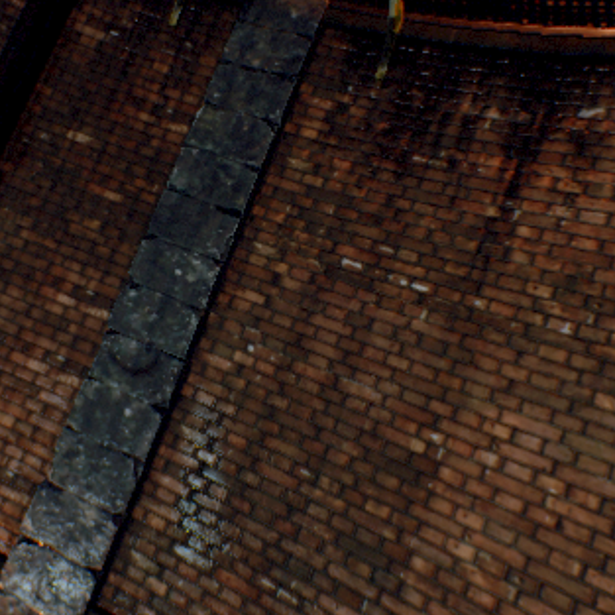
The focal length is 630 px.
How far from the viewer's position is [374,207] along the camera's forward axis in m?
4.70

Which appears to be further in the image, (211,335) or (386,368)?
(211,335)

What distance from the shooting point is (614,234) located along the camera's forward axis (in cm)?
411

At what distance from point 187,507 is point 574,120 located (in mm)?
3799

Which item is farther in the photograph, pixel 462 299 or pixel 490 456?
pixel 462 299

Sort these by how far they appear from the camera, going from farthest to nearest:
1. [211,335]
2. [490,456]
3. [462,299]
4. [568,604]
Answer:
[211,335] → [462,299] → [490,456] → [568,604]

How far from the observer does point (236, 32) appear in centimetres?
490

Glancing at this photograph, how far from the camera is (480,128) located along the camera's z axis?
15.1 feet

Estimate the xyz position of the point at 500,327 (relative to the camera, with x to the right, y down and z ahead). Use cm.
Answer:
(122, 10, 425)

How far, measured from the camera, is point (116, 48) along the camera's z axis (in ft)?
16.7

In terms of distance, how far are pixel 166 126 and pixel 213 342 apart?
72.9 inches

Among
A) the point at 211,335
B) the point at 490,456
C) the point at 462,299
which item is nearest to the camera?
the point at 490,456

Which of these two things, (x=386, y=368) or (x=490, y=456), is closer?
(x=490, y=456)

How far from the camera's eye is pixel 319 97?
4.95 meters

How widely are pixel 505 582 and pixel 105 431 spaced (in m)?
2.72

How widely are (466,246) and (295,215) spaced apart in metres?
1.27

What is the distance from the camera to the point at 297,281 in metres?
4.73

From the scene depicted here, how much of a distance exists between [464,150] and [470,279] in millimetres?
970

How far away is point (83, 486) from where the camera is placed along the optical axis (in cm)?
452

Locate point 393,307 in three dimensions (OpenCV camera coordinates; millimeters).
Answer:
(586, -27, 4516)

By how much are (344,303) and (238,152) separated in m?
1.42

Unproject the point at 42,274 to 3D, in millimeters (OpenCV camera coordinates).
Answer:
(-2148, -279, 4892)

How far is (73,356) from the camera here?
4.84m
